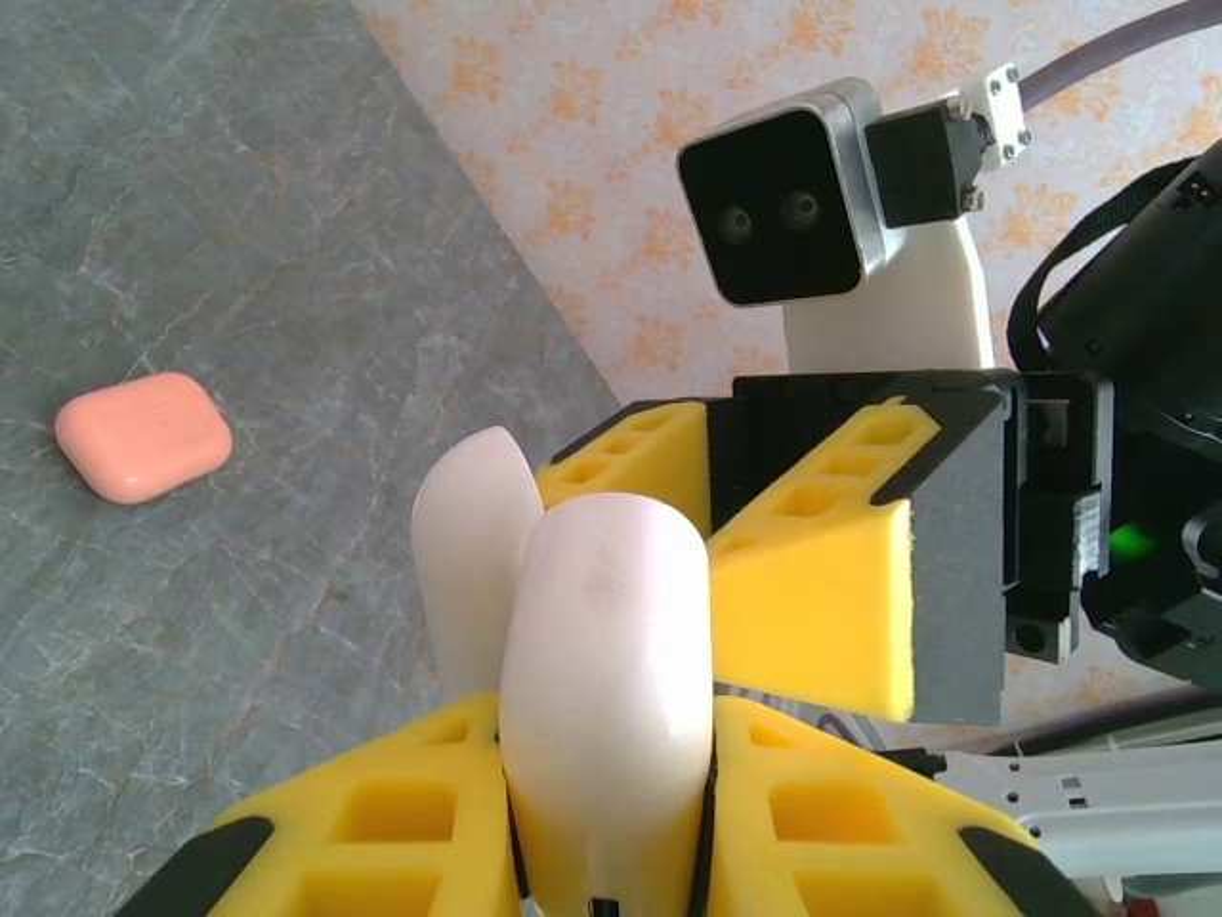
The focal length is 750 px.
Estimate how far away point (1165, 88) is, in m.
0.506
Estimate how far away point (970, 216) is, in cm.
57.3
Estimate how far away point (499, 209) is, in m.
0.687
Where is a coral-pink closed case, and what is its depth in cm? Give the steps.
Position in the image: (144, 436)
Edges: (73, 466), (214, 402)
Size in pixels = sqrt((214 - 73)**2 + (466 - 402)**2) = 155 px
True size ~ 5.7 cm
Depth = focal length * true size / size in pixels = 750 * 5.7 / 155 = 27.6 cm
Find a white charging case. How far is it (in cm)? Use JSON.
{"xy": [602, 652], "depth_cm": 6.6}
